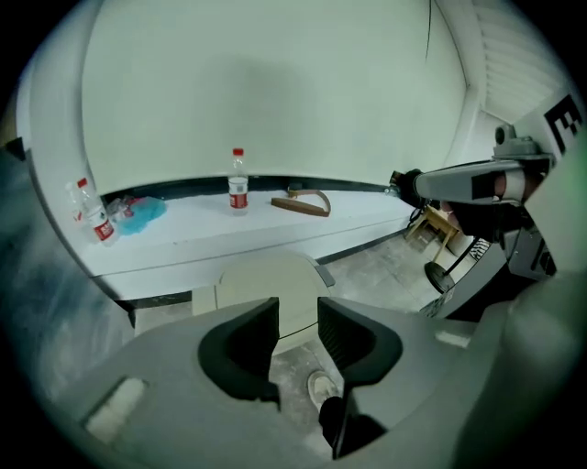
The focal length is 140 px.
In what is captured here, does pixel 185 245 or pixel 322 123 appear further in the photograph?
pixel 322 123

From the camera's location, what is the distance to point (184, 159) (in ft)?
1.226

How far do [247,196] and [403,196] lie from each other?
4.894 feet

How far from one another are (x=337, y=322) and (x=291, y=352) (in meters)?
0.599

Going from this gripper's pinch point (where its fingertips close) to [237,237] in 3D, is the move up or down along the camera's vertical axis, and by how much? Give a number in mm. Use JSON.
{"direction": "up", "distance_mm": 35}

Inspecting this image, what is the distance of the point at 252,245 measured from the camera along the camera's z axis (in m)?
0.487

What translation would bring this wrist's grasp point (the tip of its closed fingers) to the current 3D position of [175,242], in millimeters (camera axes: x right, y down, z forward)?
(-366, -23, 229)

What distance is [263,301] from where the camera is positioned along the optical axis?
9.9cm

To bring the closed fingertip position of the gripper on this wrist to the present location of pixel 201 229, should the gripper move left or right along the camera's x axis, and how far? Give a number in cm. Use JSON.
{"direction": "left", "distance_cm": 31.3}

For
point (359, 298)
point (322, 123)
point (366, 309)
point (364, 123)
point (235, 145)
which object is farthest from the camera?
point (359, 298)

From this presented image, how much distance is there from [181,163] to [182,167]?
1.4cm

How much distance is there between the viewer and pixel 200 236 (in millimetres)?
377

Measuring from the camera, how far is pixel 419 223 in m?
1.244

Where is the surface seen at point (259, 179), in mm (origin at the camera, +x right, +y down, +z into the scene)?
(-177, -257, 644)

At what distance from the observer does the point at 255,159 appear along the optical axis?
49.4 centimetres

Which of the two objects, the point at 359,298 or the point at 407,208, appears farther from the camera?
the point at 407,208

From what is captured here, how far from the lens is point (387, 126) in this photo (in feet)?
2.078

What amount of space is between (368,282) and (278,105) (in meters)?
1.077

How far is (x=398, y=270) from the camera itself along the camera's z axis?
0.975 metres

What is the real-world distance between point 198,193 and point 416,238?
7.386 feet

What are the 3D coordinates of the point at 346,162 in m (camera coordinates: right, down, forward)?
(0.280, -0.383, 0.686)

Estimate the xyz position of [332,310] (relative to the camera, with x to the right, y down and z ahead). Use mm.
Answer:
(26, 55, 89)

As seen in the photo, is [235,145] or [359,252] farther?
[359,252]

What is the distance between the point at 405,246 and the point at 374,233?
2.312 ft

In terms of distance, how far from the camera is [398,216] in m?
1.019

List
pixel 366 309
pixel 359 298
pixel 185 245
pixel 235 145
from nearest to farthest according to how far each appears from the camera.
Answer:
pixel 366 309 → pixel 185 245 → pixel 235 145 → pixel 359 298

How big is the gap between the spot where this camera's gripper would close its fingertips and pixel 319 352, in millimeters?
615
